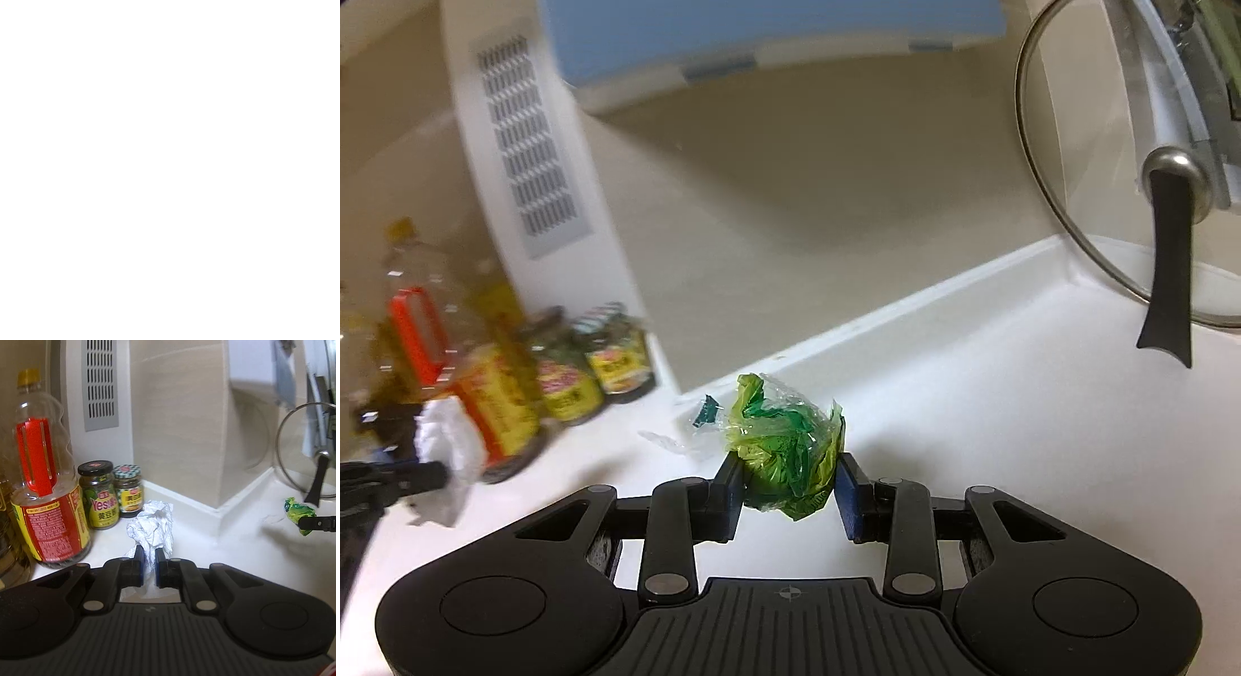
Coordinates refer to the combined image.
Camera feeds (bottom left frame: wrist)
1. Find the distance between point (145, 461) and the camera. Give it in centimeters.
roughly 41.5 centimeters
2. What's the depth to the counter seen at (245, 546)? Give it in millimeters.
roughly 332 millimeters
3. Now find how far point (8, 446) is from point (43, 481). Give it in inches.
roughly 2.9 inches
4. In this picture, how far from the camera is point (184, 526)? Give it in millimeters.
roughly 380 millimeters
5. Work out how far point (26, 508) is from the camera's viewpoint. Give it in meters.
roughly 0.198 meters
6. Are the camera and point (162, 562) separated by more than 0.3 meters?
no
